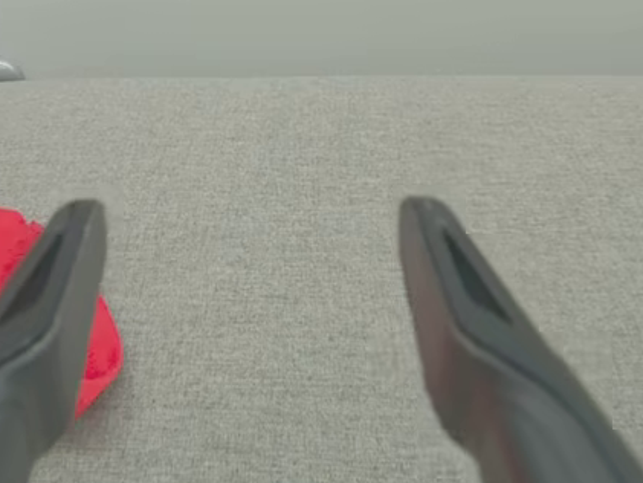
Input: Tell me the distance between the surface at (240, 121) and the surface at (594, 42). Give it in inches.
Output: about 15.9 inches
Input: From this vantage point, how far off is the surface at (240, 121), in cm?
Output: about 40.8 centimeters
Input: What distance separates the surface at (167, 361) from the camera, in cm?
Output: about 27.6 centimeters
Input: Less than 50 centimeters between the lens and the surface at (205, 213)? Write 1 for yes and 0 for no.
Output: 1
